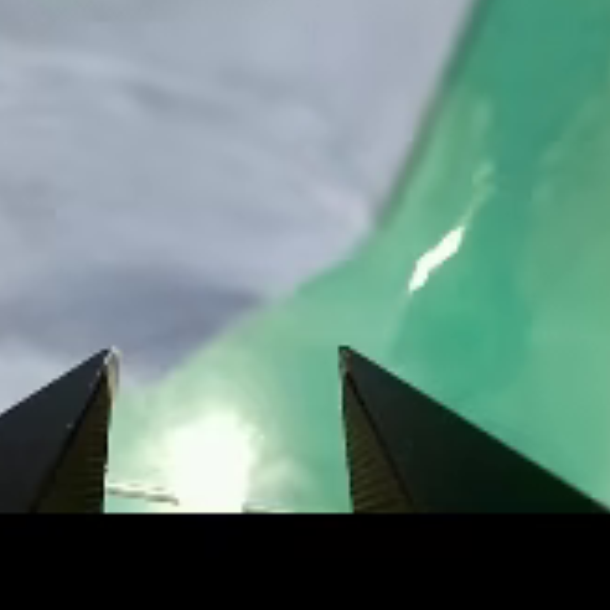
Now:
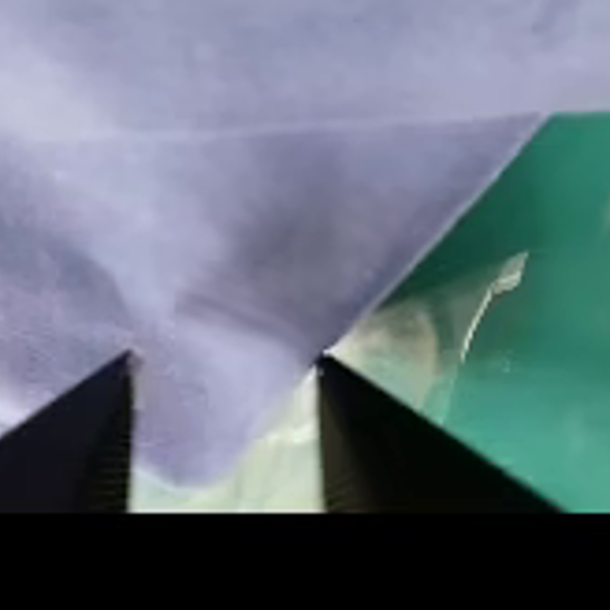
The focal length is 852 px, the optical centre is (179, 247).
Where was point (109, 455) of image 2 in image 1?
on the gripper
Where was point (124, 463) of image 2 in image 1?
on the gripper
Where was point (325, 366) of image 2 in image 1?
on the gripper
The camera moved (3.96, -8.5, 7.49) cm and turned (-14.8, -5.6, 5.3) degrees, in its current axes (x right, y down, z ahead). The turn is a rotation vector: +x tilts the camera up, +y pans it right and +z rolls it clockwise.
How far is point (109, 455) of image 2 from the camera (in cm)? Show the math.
In image 1: it moves with the camera, so can't triangulate
Depth: about 13.9 cm
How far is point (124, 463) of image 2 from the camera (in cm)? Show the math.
In image 1: it moves with the camera, so can't triangulate
Depth: about 15.1 cm
